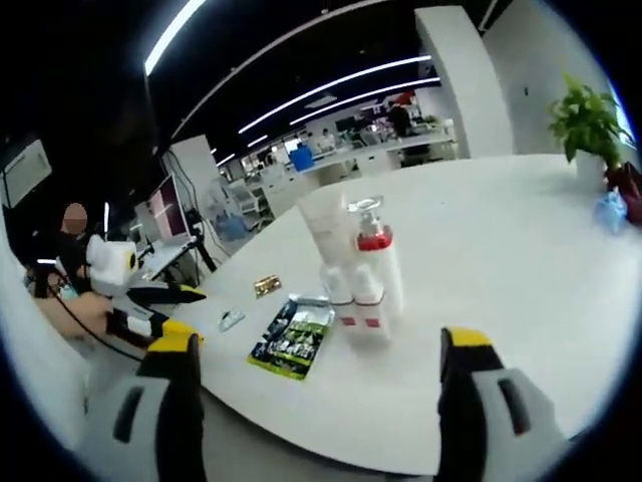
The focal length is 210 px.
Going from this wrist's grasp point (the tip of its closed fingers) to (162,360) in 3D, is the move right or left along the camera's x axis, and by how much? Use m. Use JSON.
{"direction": "left", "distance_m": 0.080}

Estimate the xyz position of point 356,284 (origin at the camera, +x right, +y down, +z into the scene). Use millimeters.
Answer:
(37, 45, 203)

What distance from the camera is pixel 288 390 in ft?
0.70

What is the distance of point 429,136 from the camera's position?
8.124 feet

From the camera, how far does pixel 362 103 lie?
4.82 meters

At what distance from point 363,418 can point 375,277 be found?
0.504 ft

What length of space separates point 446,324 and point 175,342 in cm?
27.8

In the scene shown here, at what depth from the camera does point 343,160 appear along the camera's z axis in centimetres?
255.1

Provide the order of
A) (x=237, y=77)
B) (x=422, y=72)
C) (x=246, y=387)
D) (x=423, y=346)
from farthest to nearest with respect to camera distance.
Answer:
(x=422, y=72) → (x=237, y=77) → (x=246, y=387) → (x=423, y=346)

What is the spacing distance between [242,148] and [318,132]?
2.19 meters

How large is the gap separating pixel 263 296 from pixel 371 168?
219.2 cm

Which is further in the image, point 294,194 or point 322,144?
point 322,144

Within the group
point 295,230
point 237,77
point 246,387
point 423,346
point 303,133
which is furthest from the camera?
point 303,133

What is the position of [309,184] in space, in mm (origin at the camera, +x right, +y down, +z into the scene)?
(-138, -773, 2873)

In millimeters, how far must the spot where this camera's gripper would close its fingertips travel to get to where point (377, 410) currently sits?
134

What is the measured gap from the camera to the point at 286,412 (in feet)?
0.60

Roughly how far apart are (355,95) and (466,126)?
159.47 inches

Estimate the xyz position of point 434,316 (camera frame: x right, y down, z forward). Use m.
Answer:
(0.154, 0.103, 0.237)

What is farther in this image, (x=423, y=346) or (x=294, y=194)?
(x=294, y=194)

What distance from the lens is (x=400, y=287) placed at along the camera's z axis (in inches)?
9.70

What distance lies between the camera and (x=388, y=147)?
2309mm

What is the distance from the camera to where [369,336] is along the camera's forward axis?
22.7cm

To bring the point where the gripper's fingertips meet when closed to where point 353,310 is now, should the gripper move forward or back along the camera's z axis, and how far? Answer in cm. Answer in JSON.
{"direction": "forward", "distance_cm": 8.9}

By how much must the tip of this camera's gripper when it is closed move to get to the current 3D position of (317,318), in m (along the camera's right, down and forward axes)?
(-0.014, 0.070, 0.188)

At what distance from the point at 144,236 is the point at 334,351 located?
1.57 meters

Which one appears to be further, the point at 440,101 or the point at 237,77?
the point at 440,101

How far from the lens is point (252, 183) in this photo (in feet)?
11.24
